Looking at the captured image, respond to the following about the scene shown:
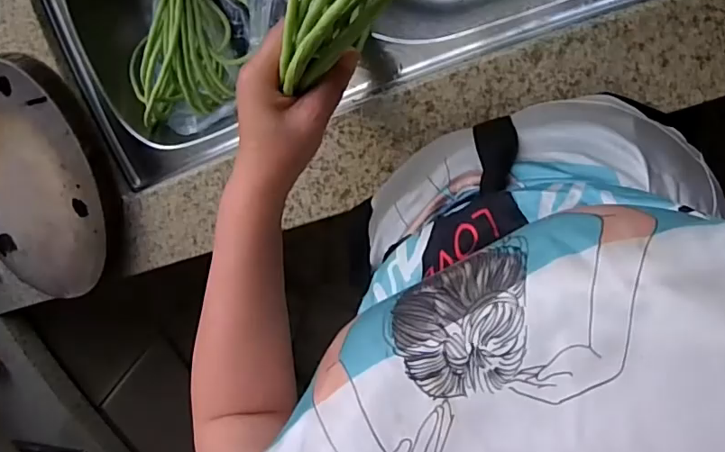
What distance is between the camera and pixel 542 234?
228mm

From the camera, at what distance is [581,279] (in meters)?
0.199

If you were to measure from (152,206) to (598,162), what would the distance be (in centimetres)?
53.3

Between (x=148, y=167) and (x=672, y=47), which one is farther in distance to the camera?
(x=148, y=167)

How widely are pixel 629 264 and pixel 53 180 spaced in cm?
68.1

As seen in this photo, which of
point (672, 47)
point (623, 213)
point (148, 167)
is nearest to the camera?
point (623, 213)

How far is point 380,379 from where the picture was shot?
0.226 metres

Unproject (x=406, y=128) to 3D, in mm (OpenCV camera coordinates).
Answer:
(42, -93, 524)

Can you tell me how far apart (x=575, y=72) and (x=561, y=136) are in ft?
0.385

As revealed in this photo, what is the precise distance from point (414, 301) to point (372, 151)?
0.320 metres

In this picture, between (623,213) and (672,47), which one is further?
(672,47)

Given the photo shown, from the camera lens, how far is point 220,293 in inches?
15.51

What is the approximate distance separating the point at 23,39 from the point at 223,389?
548 mm

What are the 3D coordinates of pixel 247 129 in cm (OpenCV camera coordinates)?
(-7.8, -6.4, 36.5)

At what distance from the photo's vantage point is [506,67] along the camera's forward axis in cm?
46.8

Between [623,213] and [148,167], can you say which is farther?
[148,167]

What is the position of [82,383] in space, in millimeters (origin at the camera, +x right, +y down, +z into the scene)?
(-658, 376, 1148)

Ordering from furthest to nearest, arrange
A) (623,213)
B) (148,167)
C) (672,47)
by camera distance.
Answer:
(148,167)
(672,47)
(623,213)

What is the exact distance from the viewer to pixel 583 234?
21.5cm

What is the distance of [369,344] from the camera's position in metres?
0.242

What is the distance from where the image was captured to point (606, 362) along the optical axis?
18.9 cm

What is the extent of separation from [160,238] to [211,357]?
1.122ft

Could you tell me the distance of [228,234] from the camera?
1.280 ft
